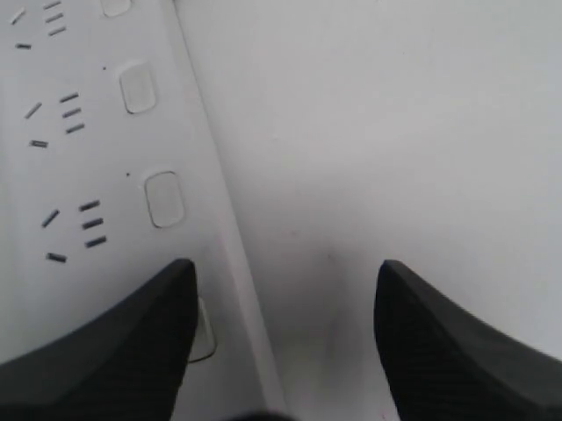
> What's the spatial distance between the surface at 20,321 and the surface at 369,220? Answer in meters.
0.121m
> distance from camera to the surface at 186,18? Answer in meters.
0.188m
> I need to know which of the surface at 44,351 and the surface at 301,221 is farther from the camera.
the surface at 301,221
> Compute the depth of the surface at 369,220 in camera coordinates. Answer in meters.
0.154m
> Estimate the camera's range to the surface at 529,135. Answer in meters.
0.152m
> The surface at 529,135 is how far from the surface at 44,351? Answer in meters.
0.155m
